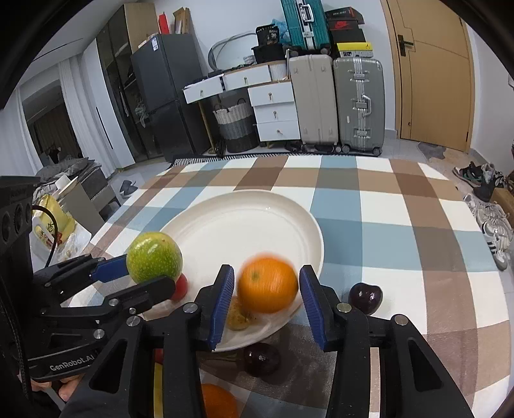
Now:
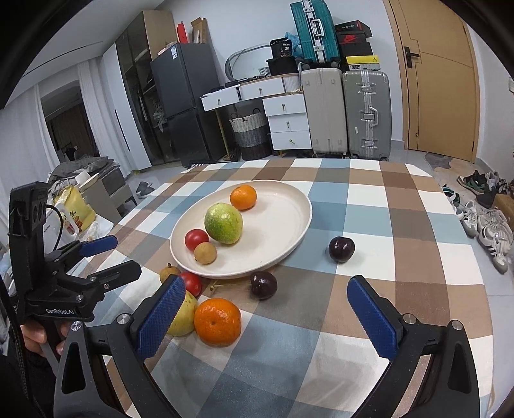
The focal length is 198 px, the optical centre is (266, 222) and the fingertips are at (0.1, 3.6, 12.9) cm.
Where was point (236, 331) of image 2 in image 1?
out of view
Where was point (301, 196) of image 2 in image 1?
[304, 215]
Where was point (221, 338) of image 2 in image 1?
out of view
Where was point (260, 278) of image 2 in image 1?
[258, 354]
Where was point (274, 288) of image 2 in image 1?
[278, 363]
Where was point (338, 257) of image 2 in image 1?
[362, 310]
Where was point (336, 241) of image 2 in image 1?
[360, 290]
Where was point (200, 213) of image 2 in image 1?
[178, 234]
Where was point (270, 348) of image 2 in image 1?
out of view
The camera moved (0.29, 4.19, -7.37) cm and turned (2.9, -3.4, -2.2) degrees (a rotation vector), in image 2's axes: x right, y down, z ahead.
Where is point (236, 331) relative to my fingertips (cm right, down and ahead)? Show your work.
Match in image 1: out of view, so can't triangulate
Depth: about 14.3 cm
Right of the camera: about -2.5 cm
Down from the camera: about 8.9 cm
Offset = (right, down, depth) - fingertips = (-2.5, 8.9, 14.3) - (0.1, 3.6, 12.9) = (-2.6, 5.3, 1.4) cm
Between the fingers? no
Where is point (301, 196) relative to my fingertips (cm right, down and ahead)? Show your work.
Match in image 1: (304, 215)
Lens distortion: small
With the camera's turn undone = (304, 215) rotated by (-2.9, 3.4, 2.2) degrees = (316, 227)
Disparity in y = 227 - 196 = 31 px
Pixels from centre = 227 - 222 = 5 px
Depth = (focal length * move down - pixels from centre * move ahead) / disparity = (198 * 4.19 - 5 * (-7.37)) / 31 = (829.62 - (-36.85)) / 31 = 866.47 / 31 = 28.0 cm
Right of the camera: about 5.1 cm
Down from the camera: about -3.8 cm
Offset = (right, down, depth) - fingertips = (5.1, -3.8, 28.0) - (0.1, 3.6, 12.9) = (5.0, -7.4, 15.1) cm
Between the fingers? no
